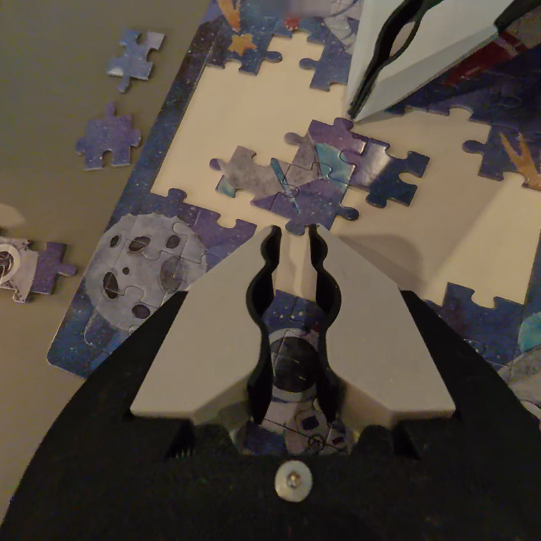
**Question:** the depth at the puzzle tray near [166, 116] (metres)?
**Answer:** About 0.182 m.

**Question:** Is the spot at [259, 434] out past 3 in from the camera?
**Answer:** Yes.

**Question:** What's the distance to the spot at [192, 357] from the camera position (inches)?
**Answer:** About 3.1 in.

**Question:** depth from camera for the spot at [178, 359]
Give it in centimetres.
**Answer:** About 7.8 cm.

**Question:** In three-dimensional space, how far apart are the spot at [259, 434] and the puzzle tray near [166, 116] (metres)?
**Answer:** About 0.171 m.

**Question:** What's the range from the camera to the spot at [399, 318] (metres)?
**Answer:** About 0.084 m.

